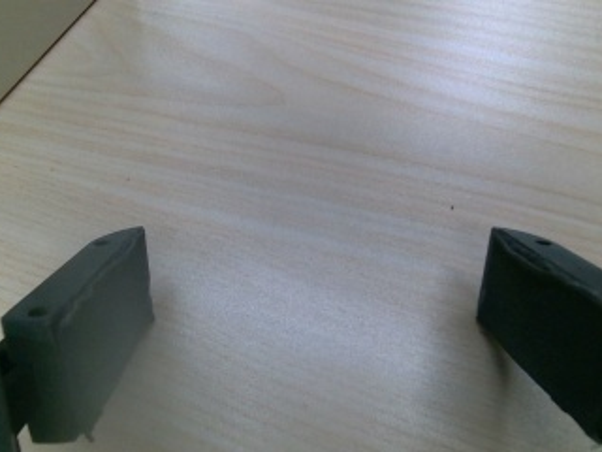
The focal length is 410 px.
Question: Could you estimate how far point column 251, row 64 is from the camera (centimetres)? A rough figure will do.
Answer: 18 centimetres

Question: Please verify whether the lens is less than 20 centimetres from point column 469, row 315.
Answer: Yes

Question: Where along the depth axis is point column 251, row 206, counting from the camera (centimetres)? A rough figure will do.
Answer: 14 centimetres

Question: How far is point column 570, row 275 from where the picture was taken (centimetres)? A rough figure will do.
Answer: 7 centimetres

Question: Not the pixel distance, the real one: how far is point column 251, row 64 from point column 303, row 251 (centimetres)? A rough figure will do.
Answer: 9 centimetres

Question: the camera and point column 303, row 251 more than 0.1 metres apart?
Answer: Yes

